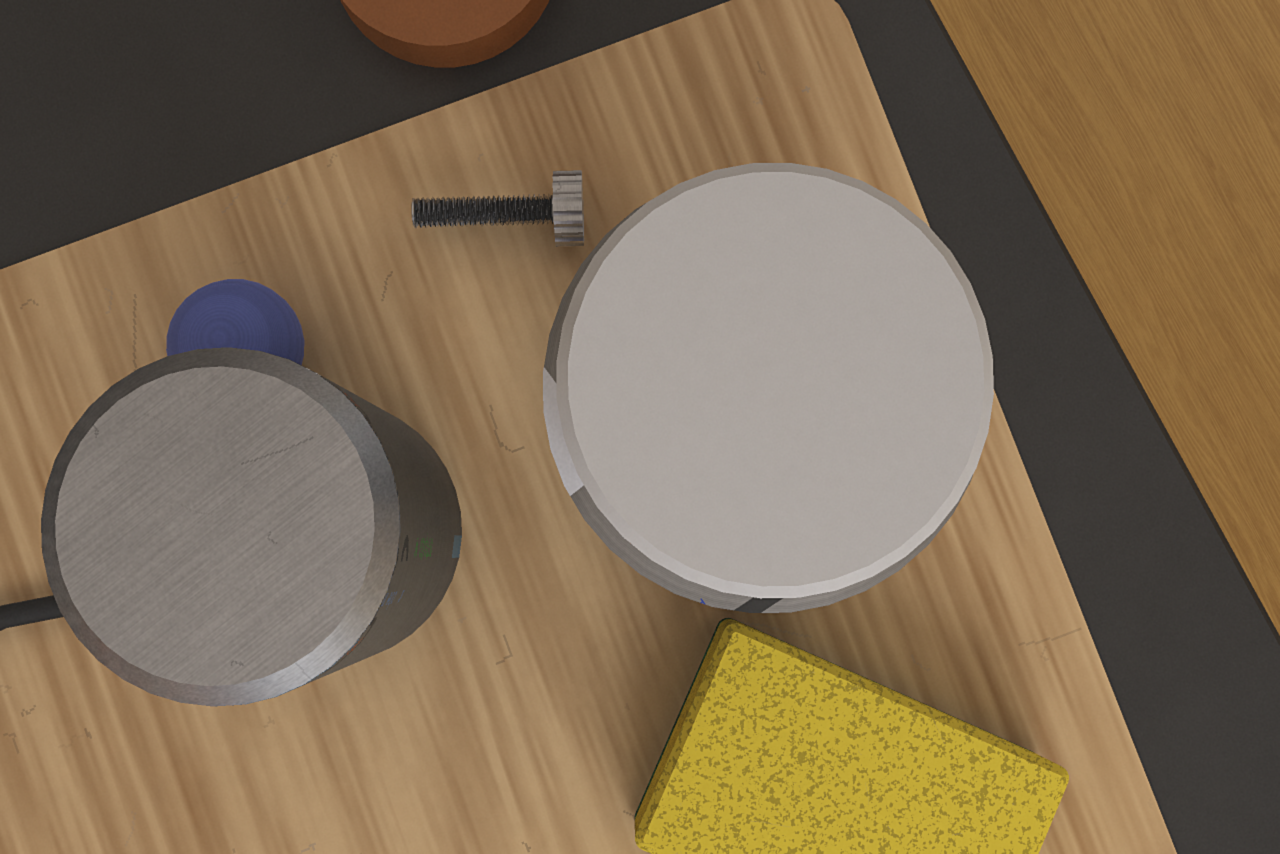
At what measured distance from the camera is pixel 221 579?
0.299m

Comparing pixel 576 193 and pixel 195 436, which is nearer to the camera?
pixel 195 436

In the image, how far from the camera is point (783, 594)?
271 mm

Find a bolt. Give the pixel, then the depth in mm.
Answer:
(513, 210), 415 mm

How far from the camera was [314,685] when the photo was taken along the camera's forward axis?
41.9cm

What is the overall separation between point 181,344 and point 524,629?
11.0 centimetres

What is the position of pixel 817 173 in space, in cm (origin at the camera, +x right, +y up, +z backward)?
(3.0, 4.2, -27.5)

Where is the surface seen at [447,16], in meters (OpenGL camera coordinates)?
(-0.048, 0.103, -0.414)

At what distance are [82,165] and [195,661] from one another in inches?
7.22

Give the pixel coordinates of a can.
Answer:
[243, 527]

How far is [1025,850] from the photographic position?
0.385 meters

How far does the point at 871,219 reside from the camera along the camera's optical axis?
0.274 m

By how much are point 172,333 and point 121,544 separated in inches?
4.30

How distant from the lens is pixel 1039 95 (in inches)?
52.95

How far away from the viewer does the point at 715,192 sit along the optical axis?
0.274 meters

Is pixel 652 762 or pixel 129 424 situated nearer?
pixel 129 424

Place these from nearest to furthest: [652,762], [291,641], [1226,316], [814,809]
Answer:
[291,641], [814,809], [652,762], [1226,316]

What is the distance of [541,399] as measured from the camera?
425 mm

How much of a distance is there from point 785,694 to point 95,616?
0.531 feet
